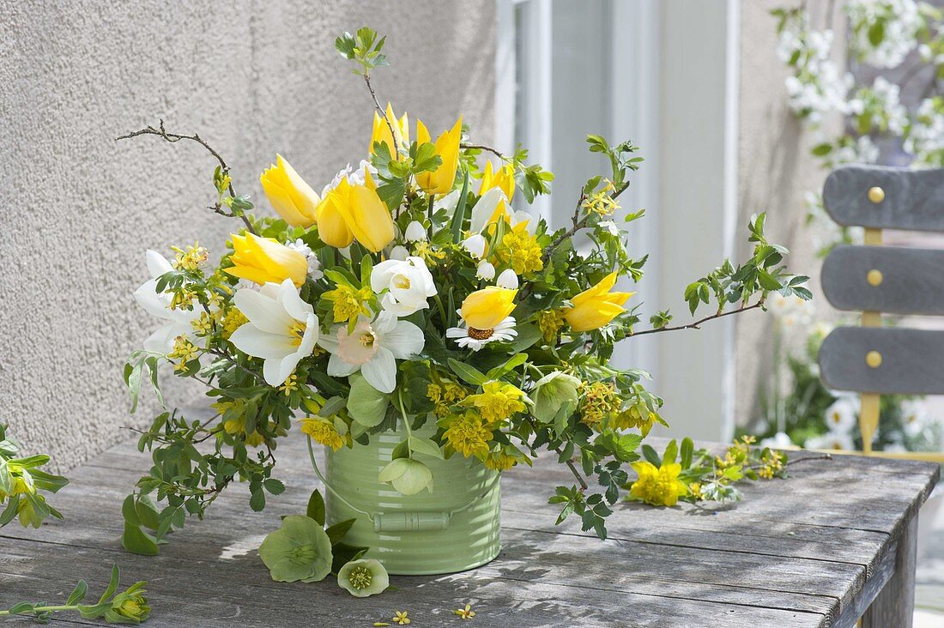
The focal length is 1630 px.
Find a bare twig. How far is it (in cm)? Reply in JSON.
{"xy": [206, 146], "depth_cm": 135.2}
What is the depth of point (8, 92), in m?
1.61
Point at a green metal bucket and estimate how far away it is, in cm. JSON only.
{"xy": [417, 516], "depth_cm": 139.0}
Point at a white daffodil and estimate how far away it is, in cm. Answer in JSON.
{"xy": [275, 329], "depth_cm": 131.7}
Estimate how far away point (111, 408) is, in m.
1.82
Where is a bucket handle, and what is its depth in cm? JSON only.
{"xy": [402, 516], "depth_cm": 138.8}
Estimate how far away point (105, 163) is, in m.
1.76
